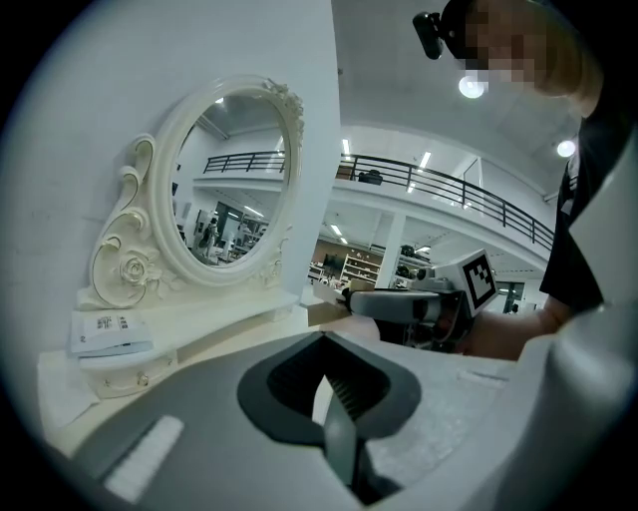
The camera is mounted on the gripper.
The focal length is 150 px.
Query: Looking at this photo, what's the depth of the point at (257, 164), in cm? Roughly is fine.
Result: roughly 351 centimeters
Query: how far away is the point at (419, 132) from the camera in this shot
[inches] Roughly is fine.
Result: roughly 117 inches
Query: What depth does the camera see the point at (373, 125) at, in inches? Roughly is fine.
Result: roughly 127 inches
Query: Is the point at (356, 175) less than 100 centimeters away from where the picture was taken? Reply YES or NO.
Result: NO
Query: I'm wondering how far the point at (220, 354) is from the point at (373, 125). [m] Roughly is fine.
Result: roughly 5.13 meters
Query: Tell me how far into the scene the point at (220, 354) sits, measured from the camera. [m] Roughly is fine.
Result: roughly 0.30 meters
